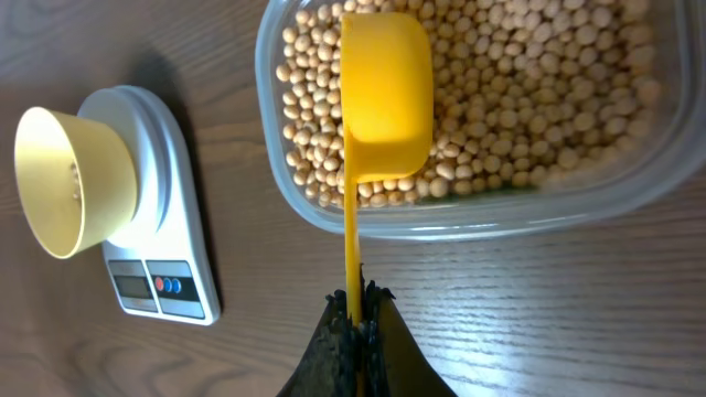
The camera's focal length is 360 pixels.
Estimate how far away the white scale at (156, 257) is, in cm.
32.4
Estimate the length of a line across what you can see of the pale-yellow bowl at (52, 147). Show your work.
True size ≈ 9.9 cm
Opposite edges: (63, 114), (90, 246)
Size in pixels = √((90 - 63)² + (246 - 114)²) = 135 px
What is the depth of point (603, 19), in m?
0.120
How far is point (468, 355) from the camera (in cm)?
20.7
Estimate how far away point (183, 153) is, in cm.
29.8
